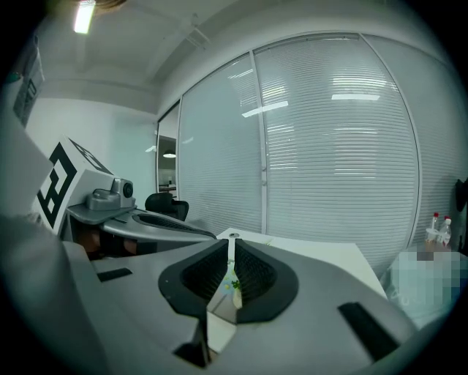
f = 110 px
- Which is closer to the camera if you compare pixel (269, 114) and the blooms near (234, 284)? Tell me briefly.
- I'd say the blooms near (234, 284).
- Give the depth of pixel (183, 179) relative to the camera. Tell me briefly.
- Around 1.27 m.
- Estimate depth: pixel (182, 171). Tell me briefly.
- 1.27 m from the camera.
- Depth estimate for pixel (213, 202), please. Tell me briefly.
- Pixel (213, 202) sits about 1.02 m away.
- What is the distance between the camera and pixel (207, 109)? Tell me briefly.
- The camera is 1.00 m from pixel (207, 109).
